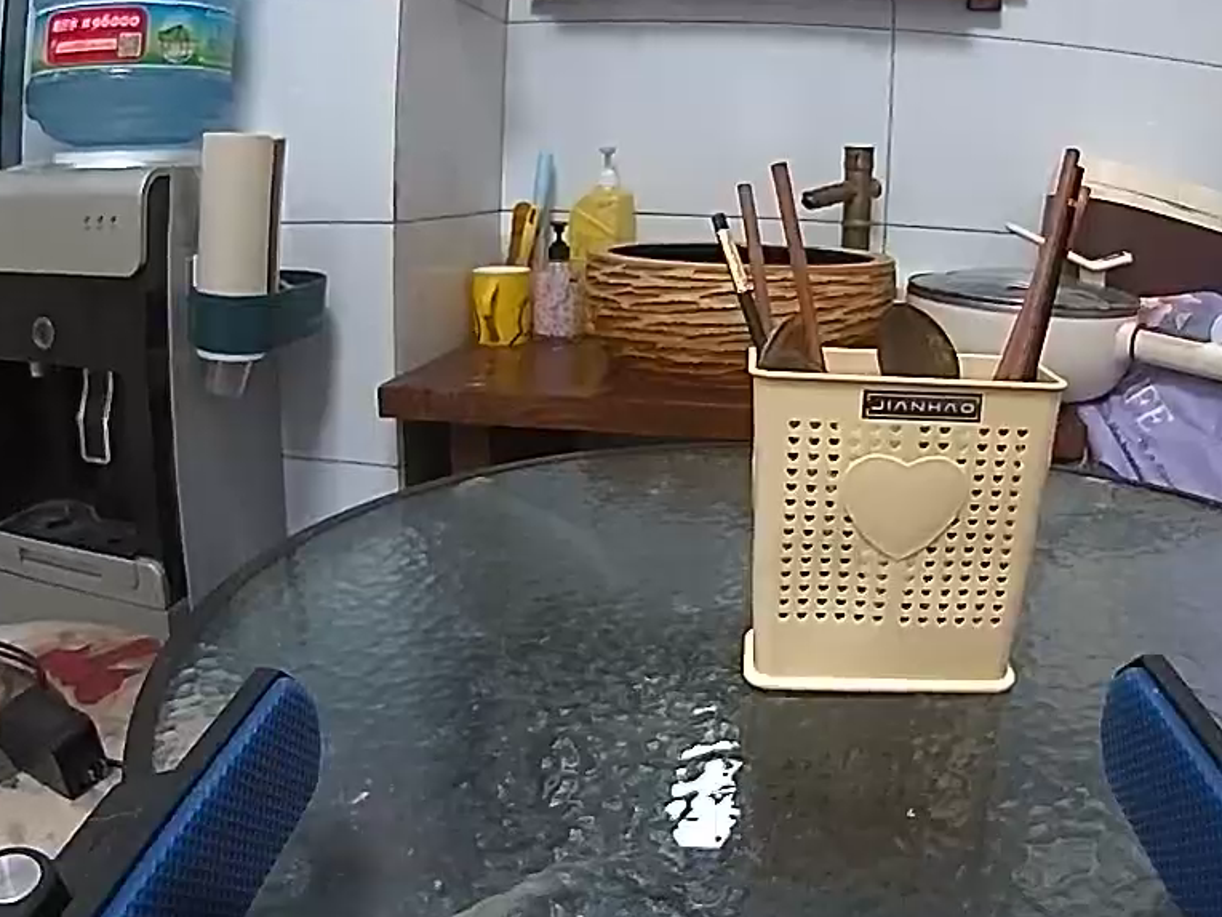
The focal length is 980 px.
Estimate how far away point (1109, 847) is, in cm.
32.7
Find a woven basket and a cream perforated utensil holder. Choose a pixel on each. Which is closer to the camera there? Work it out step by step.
Woven basket: at (666, 311), depth ≈ 108.3 cm
Cream perforated utensil holder: at (896, 498), depth ≈ 43.1 cm
Compare the depths: 43.1 < 108.3
Answer: cream perforated utensil holder
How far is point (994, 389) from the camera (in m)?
0.417
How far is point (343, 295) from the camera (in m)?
1.130
